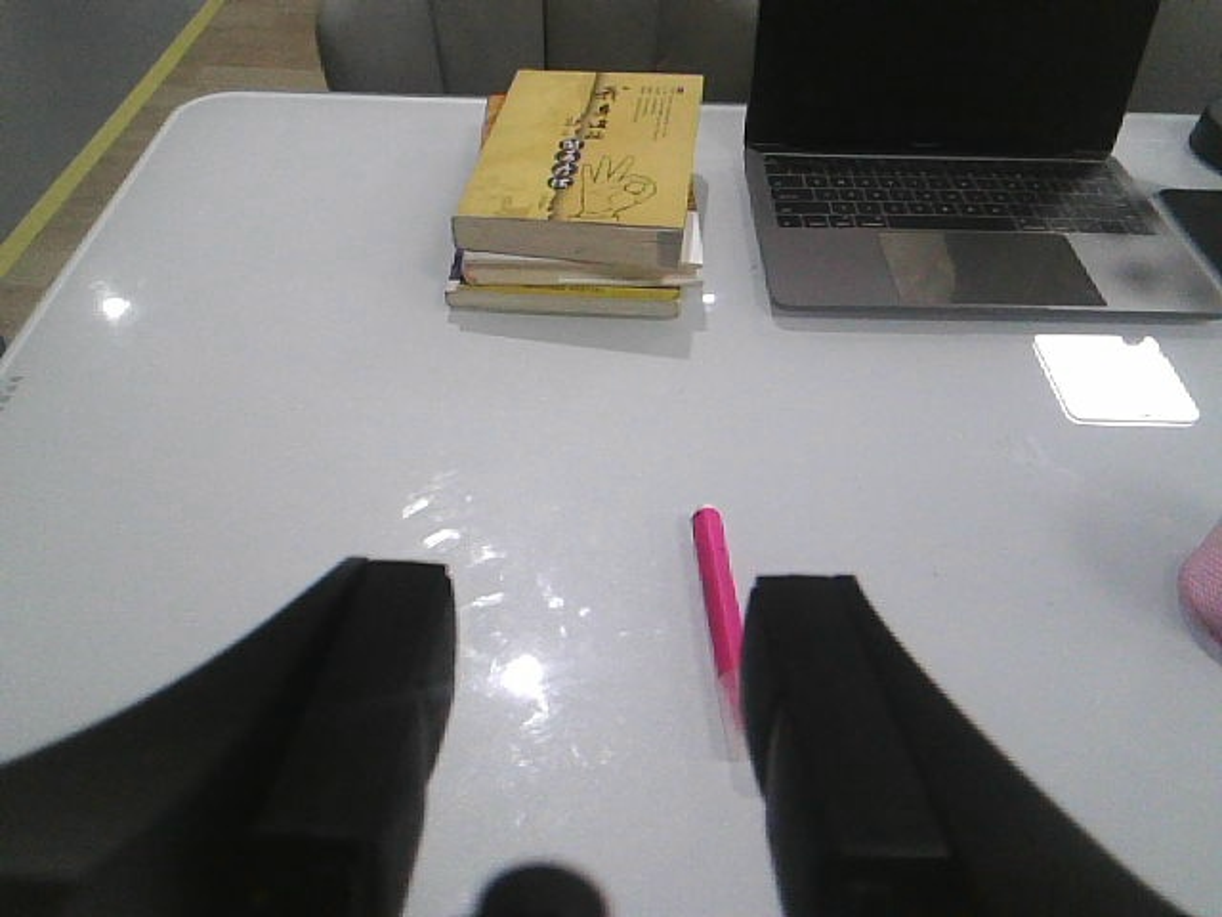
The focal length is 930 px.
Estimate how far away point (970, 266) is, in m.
0.648
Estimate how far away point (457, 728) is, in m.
0.407
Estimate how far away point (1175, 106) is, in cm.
98.3
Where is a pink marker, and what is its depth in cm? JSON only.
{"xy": [722, 612], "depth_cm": 43.7}
